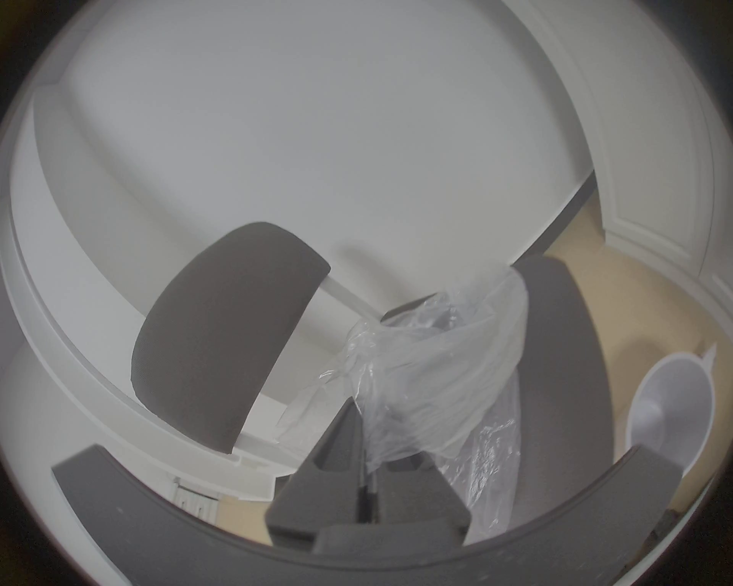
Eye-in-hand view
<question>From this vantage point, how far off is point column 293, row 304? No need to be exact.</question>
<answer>The depth is 33 cm.</answer>
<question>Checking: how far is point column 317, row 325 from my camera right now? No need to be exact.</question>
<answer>Around 66 cm.</answer>
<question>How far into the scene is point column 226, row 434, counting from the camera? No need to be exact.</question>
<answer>Approximately 20 cm.</answer>
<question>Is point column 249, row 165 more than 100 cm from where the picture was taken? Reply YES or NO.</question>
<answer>NO</answer>
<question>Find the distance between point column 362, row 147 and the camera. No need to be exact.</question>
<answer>Close to 43 cm.</answer>
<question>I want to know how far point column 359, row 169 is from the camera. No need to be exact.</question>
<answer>I'd say 46 cm.</answer>
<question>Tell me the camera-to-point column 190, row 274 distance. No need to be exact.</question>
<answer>Its depth is about 24 cm.</answer>
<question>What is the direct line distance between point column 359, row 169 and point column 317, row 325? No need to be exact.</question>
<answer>50 cm or so.</answer>
